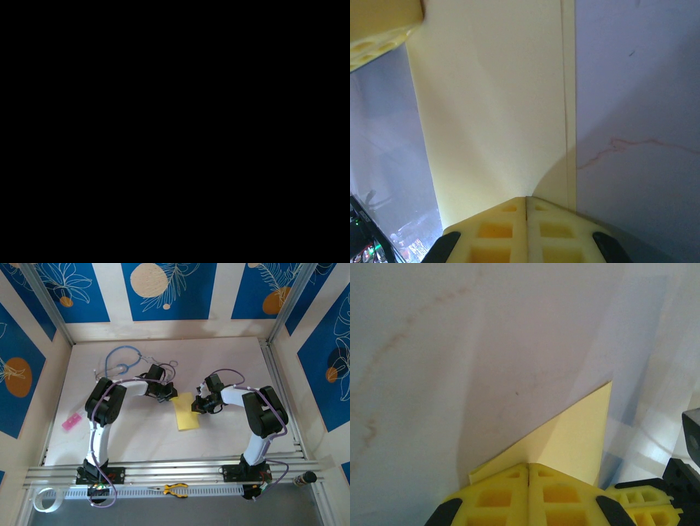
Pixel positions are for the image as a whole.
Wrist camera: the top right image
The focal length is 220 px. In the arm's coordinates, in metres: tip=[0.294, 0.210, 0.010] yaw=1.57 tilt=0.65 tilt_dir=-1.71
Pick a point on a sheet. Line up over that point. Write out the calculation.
Sheet: pixel (492, 109)
Where the gripper would land: (527, 207)
Offset right in the picture ≈ -0.018 m
Offset up in the picture ≈ 0.041 m
Picture right, in the arm's axes = (cos(yaw), sin(yaw)) = (cos(1.57), sin(1.57)) = (0.001, 1.000)
Picture up, in the arm's axes = (-sin(yaw), cos(yaw)) = (-1.000, 0.001)
Move = offset right × picture right + offset up × picture up = -0.018 × (0.001, 1.000) + 0.041 × (-1.000, 0.001) = (-0.041, -0.018) m
New position = tip + move = (0.294, 0.210) + (-0.041, -0.018) = (0.253, 0.192) m
Distance to move = √((-0.041)² + (-0.018)²) = 0.045 m
Lined up to begin with (within 0.02 m)? 0.045 ≥ 0.02, so no
